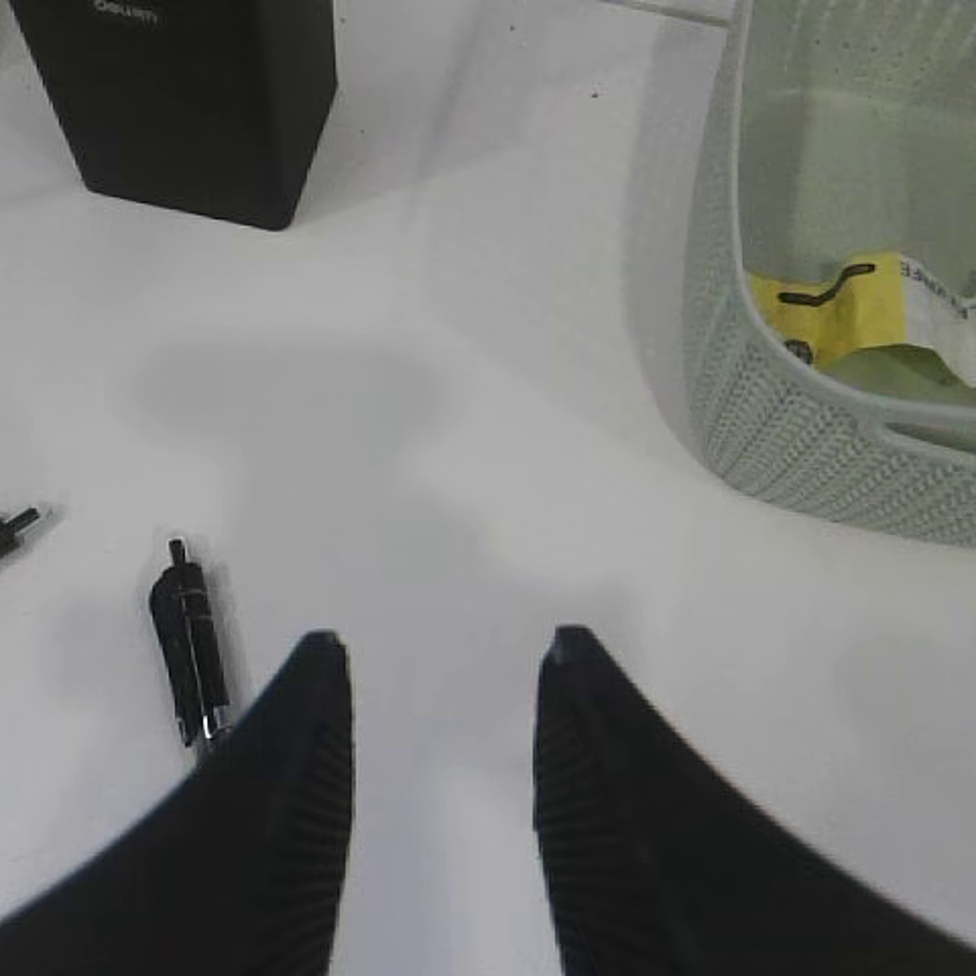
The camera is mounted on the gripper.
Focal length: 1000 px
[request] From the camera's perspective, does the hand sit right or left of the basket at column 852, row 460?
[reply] left
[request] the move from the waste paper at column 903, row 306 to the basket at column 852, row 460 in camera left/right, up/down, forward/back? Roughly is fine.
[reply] 4 cm left; 5 cm down; 6 cm back
